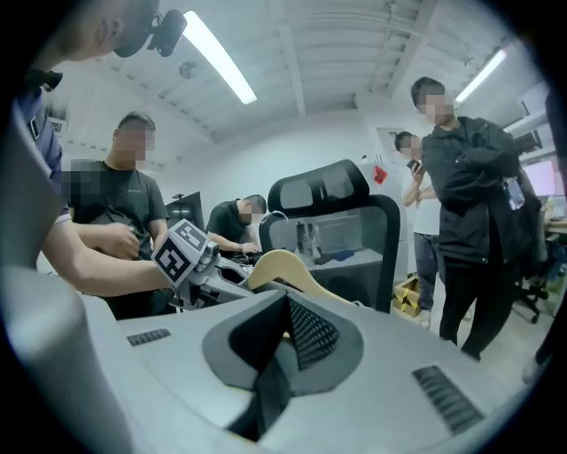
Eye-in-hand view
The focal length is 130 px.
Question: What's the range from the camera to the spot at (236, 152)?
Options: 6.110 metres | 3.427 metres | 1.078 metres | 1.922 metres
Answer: 1.922 metres

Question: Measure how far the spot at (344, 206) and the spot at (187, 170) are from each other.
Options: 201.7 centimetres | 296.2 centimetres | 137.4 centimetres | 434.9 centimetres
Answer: 296.2 centimetres

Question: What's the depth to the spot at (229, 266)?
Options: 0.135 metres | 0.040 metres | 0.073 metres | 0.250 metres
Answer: 0.250 metres

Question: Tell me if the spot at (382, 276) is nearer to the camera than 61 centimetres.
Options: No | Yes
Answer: Yes

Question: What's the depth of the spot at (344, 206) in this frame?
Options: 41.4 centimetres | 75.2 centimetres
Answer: 41.4 centimetres

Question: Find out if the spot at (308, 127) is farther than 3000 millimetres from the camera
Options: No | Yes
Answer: No

